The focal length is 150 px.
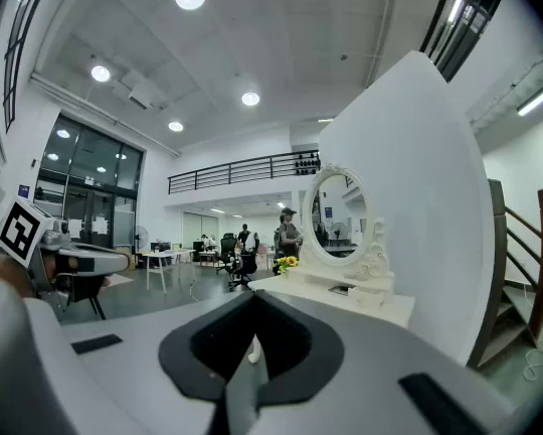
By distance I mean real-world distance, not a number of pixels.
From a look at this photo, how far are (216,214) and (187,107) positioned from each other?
13.431 feet

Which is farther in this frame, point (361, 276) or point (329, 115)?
point (329, 115)

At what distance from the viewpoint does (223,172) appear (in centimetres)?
491.3

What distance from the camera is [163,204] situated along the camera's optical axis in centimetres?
486.1

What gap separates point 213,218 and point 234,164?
95.27 inches

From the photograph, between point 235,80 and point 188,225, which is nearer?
point 235,80

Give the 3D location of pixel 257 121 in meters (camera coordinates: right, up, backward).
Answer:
(-0.406, 3.272, -4.676)

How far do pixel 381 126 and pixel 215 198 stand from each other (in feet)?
15.480

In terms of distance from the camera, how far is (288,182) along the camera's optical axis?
4539 mm

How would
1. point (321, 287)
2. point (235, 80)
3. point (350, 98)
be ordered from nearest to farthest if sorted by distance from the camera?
1. point (321, 287)
2. point (235, 80)
3. point (350, 98)

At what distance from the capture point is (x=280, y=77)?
3.412 m

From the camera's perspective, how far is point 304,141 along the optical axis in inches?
192.22

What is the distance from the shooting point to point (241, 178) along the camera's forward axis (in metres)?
4.784

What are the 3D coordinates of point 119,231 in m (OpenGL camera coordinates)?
(-4.655, -0.428, -3.370)

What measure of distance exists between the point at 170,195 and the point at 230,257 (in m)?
4.062

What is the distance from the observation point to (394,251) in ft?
3.230

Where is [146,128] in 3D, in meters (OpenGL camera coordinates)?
(-4.267, 3.142, -3.819)

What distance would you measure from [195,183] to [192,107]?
101.68 inches

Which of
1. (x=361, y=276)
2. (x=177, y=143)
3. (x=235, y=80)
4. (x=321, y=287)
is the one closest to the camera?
(x=361, y=276)

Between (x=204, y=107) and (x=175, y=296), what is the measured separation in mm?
5190

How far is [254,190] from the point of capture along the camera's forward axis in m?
4.683

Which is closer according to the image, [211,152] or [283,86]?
[283,86]

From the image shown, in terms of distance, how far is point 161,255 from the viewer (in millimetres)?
2370
